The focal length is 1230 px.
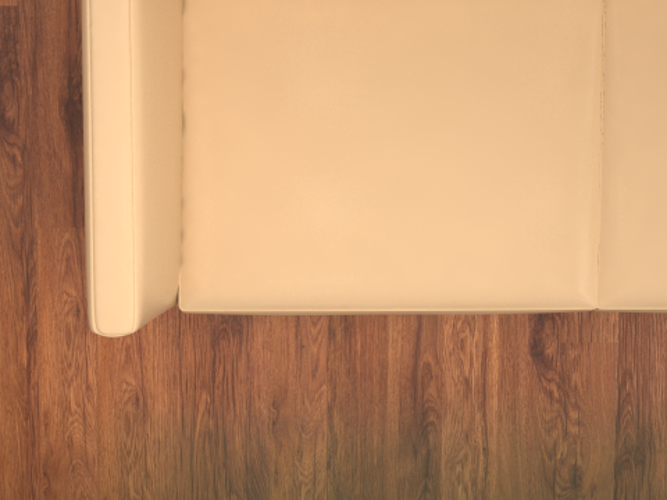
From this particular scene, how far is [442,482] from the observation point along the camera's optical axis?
106 inches

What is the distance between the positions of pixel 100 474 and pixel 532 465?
0.94m

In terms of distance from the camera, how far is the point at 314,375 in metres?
2.65

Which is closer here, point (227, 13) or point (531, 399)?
point (227, 13)

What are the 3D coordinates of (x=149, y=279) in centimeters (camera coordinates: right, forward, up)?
(-28, 188, -5)

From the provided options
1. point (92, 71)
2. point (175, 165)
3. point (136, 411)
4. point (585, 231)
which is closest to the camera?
point (92, 71)

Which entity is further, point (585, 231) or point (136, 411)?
point (136, 411)

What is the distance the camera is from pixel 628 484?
8.93ft

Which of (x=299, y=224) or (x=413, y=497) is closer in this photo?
(x=299, y=224)

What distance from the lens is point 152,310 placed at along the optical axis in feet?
6.35

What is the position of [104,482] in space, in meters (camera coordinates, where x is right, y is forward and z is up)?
(-0.50, 2.61, -0.51)

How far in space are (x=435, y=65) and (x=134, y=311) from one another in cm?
75

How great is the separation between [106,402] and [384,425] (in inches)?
23.8

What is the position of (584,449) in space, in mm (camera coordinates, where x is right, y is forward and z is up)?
(542, 2709, -435)

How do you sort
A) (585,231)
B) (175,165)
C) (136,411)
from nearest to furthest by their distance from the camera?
(175,165) → (585,231) → (136,411)

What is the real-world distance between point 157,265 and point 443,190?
563 mm

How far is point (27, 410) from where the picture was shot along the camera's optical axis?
2590 mm

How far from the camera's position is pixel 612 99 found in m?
2.27

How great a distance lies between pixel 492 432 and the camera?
2687 mm

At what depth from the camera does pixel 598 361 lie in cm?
270

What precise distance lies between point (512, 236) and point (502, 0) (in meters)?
0.42

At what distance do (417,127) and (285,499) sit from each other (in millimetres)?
910

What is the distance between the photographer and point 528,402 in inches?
106
